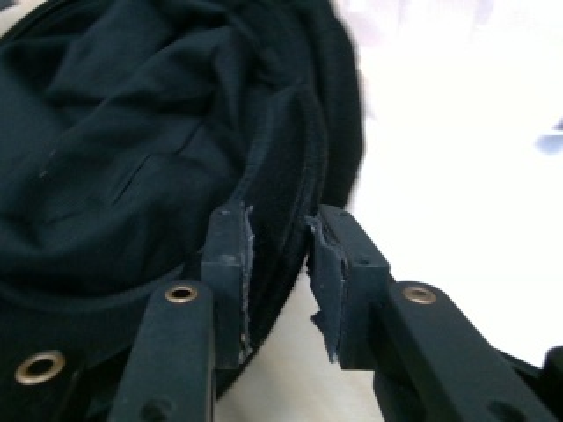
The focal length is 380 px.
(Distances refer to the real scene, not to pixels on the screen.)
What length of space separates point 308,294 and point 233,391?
51mm

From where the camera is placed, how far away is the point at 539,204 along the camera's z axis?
0.181 m

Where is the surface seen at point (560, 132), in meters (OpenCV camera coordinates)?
(0.135, -0.038, 0.198)

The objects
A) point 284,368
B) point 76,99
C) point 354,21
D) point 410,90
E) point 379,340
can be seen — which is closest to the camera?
point 379,340

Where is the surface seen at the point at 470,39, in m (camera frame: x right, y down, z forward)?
(0.110, -0.100, 0.233)

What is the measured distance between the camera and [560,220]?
17.7 cm

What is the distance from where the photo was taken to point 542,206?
7.12 inches

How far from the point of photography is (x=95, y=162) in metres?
0.168

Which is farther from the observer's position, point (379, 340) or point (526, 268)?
point (526, 268)

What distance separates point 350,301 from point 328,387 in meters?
0.093

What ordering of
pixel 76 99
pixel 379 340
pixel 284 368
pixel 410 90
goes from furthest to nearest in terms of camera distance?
pixel 410 90, pixel 76 99, pixel 284 368, pixel 379 340

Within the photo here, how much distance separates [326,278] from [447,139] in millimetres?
146

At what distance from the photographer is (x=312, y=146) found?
138 millimetres

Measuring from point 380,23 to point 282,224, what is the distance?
188 mm

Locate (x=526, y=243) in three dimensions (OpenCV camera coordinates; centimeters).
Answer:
(10.5, 1.4, 17.4)

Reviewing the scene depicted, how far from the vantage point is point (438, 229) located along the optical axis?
0.180 meters

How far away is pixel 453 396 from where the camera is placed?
5.1 centimetres

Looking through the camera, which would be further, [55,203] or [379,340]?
[55,203]

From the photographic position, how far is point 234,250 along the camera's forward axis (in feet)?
0.257

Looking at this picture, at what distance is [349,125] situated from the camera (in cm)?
17.1

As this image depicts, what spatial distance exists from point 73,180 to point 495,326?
0.619 ft

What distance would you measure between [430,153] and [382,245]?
5.7 centimetres

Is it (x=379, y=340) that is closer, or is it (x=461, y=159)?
(x=379, y=340)
